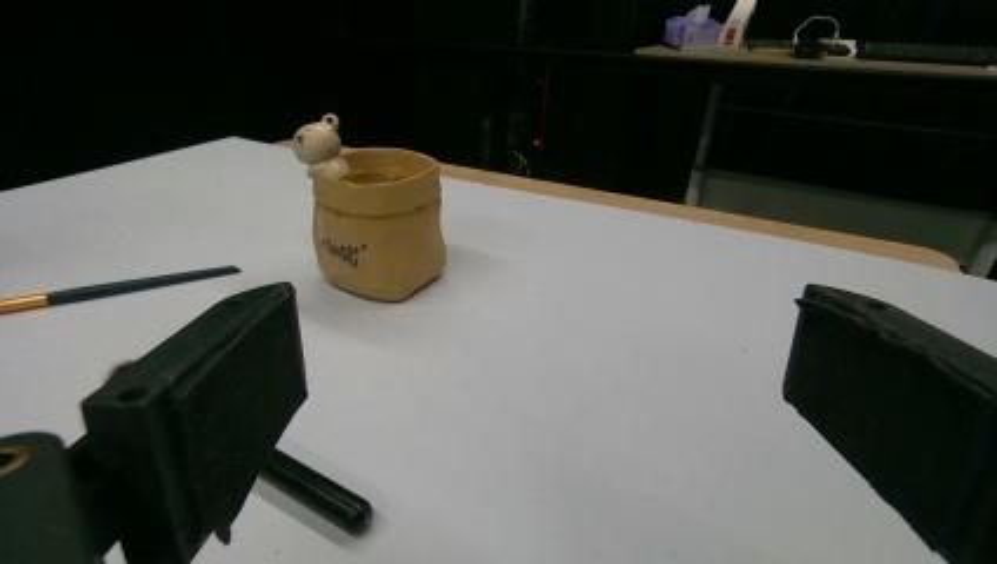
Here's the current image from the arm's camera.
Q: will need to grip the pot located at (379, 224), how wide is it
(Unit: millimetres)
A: roughly 77 millimetres
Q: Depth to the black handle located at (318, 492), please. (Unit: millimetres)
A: roughly 181 millimetres
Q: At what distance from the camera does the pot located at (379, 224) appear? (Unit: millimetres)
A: roughly 289 millimetres
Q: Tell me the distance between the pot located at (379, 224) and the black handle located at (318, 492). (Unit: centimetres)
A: roughly 15.2 centimetres
